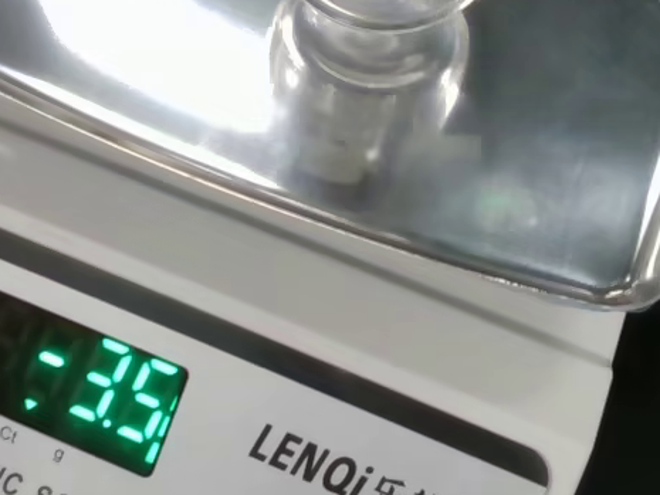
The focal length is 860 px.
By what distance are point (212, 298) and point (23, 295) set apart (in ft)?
0.14

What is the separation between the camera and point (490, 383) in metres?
0.18

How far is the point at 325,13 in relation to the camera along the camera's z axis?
19.6 centimetres

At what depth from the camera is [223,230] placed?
191 mm

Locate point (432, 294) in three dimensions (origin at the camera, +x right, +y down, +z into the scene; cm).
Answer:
(2.2, 1.0, 18.8)

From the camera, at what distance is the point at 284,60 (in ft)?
0.63

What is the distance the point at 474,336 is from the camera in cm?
18.4

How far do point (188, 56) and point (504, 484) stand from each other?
11.3cm

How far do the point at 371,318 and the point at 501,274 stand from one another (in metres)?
0.03

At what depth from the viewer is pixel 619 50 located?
0.645ft

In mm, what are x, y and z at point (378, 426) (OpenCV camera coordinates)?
(10, 37, 180)

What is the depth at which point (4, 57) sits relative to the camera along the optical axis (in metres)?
0.19

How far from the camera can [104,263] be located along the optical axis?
18.8cm

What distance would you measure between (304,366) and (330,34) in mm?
74

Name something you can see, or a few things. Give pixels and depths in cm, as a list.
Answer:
- shiny pan [582,126]: 18.8 cm
